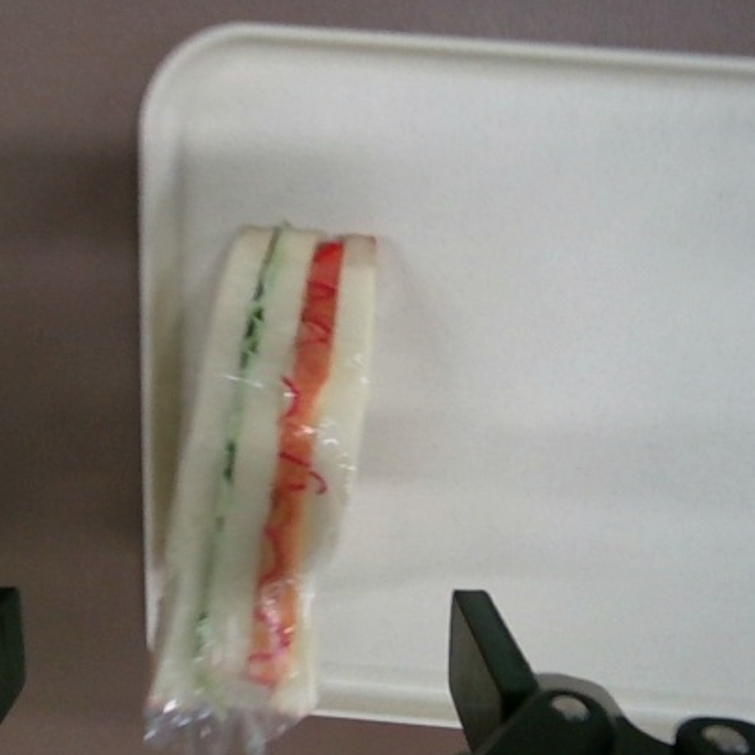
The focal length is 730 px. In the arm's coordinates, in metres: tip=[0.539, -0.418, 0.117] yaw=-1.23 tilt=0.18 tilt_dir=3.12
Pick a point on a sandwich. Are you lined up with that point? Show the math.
Sandwich: at (261, 504)
Where the gripper would land: (259, 513)
Gap right in the picture ≈ 0.001 m
Gap up in the picture ≈ 0.002 m
Picture right, in the arm's axes = (cos(yaw), sin(yaw)) = (cos(-1.23), sin(-1.23)) = (0.334, -0.942)
Picture up, in the arm's axes = (-sin(yaw), cos(yaw)) = (0.942, 0.334)
Move = gap right · picture right + gap up · picture up = 0.001 · (0.334, -0.942) + 0.002 · (0.942, 0.334) = (0.002, 0.000) m
Goal = tip + move = (0.539, -0.418) + (0.002, 0.000) = (0.541, -0.418) m
Distance to move = √(0.002² + 0.000²) = 0.002 m
Lined up (within 0.02 m)? 0.002 < 0.02, so yes
